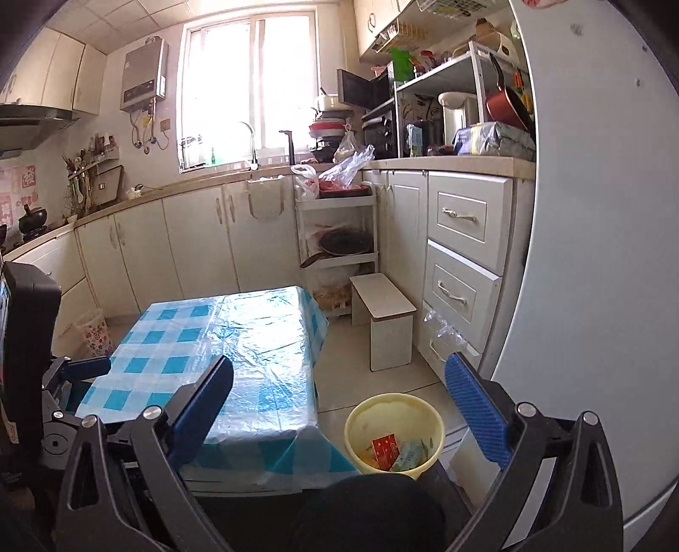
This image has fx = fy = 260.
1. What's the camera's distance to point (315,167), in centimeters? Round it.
120
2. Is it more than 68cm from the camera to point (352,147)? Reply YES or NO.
YES.
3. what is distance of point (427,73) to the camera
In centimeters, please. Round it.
77
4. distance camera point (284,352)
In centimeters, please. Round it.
48
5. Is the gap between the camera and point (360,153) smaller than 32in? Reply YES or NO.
NO.
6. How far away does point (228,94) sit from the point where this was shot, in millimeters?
1423
